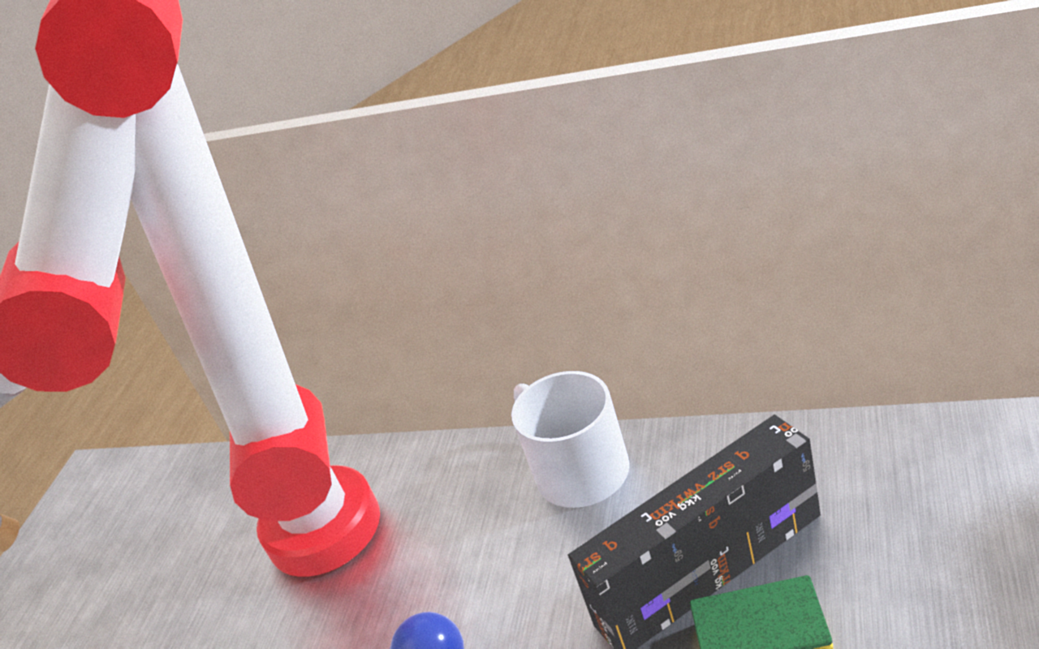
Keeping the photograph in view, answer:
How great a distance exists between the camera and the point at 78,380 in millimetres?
729

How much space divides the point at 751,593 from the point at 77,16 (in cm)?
59.7

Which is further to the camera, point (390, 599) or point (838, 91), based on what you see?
point (838, 91)

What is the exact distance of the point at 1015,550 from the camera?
76.8 cm

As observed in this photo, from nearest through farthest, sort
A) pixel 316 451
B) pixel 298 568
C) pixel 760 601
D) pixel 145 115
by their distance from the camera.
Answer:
pixel 145 115
pixel 760 601
pixel 316 451
pixel 298 568

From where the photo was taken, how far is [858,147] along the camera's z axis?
3.304ft

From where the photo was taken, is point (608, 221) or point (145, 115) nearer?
point (145, 115)

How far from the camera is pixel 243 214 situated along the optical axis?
121.1 centimetres

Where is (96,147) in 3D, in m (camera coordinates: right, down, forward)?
(-0.277, -0.116, 0.686)

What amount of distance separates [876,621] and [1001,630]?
0.268ft

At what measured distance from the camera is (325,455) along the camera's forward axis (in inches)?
34.87

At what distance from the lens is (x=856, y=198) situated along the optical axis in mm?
1043

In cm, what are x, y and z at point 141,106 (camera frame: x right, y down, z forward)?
(-24.5, -14.1, 68.0)

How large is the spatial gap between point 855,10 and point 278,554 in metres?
3.261

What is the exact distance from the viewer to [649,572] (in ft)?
2.483

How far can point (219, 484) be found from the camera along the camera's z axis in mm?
1071

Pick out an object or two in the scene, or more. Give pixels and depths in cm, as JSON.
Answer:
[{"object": "mug", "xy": [577, 456], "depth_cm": 87.9}]

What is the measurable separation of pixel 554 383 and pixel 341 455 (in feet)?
0.835
